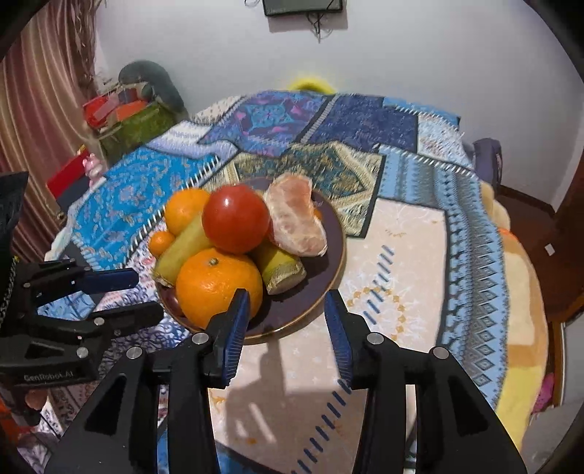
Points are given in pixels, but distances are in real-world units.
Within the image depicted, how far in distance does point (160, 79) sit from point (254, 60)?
65.1cm

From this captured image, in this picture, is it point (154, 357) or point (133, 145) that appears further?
point (133, 145)

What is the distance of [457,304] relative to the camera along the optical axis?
0.509ft

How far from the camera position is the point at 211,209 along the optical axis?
5.62 inches

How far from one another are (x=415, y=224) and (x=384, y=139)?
199 millimetres

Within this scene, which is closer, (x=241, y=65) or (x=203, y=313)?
(x=203, y=313)

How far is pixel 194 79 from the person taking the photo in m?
1.11

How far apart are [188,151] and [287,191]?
0.981ft

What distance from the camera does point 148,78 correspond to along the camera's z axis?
0.99m

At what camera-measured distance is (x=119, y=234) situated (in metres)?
0.27

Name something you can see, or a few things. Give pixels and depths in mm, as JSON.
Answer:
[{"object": "peeled citrus", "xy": [298, 218], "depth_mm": 174}]

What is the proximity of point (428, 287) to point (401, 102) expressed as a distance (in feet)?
1.42

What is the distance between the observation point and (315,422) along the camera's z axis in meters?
0.12

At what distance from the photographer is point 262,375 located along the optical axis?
0.481ft

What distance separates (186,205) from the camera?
20.9 cm

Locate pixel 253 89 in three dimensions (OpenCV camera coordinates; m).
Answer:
(-0.188, -0.908, 1.119)

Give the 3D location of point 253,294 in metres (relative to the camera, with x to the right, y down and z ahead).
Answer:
(-0.022, 0.036, 0.151)

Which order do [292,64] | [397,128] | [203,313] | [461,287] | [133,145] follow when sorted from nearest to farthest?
[203,313] → [461,287] → [397,128] → [292,64] → [133,145]
